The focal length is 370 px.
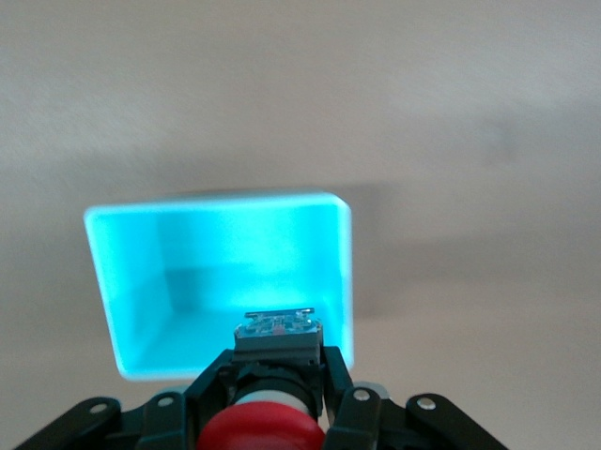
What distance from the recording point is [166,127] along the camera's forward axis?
0.255m

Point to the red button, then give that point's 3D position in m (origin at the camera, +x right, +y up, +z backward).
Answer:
(262,427), at (-0.012, -0.056, -0.102)

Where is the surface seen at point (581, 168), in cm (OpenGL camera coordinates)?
(20.2, 4.4, -26.1)

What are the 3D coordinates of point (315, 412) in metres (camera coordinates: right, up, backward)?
(0.004, -0.062, -0.122)

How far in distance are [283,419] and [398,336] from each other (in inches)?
8.46

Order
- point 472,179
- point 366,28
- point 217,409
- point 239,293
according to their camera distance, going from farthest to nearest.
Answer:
point 239,293
point 472,179
point 366,28
point 217,409

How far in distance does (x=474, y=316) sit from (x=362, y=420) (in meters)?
0.231

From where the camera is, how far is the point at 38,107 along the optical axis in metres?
0.251

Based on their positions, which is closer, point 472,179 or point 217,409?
point 217,409

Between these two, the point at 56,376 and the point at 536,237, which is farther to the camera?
the point at 56,376

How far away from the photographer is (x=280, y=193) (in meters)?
0.266

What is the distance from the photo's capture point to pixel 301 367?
5.29 inches

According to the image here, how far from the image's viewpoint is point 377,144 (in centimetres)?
25.8

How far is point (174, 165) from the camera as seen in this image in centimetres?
26.2

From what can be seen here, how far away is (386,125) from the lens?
0.834ft

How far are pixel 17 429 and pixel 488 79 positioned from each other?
18.94 inches

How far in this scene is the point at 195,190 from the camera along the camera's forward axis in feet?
0.873

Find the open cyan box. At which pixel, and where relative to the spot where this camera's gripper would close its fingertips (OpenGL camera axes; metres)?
(131, 282), offset (-0.103, 0.027, -0.074)

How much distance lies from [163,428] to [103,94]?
236 mm
